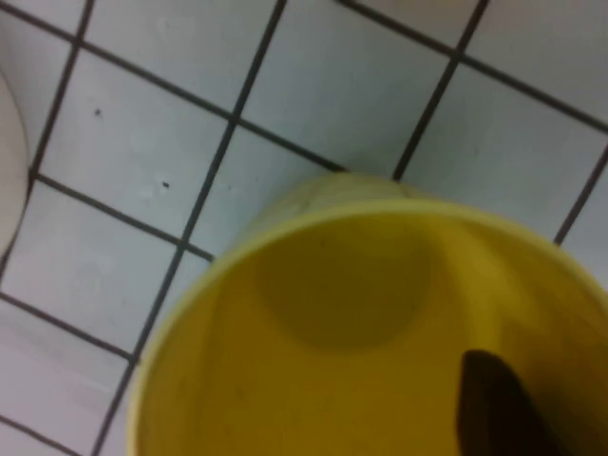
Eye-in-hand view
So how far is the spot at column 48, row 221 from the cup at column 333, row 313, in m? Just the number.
0.098
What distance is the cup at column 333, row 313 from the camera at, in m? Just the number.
0.169
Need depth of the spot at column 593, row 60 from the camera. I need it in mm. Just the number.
171
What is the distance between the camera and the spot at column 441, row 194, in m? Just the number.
0.180
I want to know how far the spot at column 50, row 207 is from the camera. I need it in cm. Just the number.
18.7
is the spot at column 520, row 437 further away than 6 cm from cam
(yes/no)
Yes.
